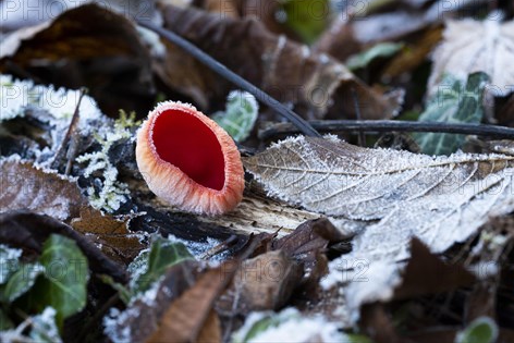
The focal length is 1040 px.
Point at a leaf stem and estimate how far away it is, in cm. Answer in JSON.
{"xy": [423, 126], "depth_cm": 29.2}
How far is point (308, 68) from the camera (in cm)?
36.7
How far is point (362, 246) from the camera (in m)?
0.249
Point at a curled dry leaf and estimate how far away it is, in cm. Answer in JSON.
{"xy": [268, 66], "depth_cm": 36.8}
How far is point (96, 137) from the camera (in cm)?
29.4
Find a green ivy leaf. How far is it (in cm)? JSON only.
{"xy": [60, 279], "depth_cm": 24.0}
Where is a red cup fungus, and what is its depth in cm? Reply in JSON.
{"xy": [190, 160], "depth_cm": 28.4}
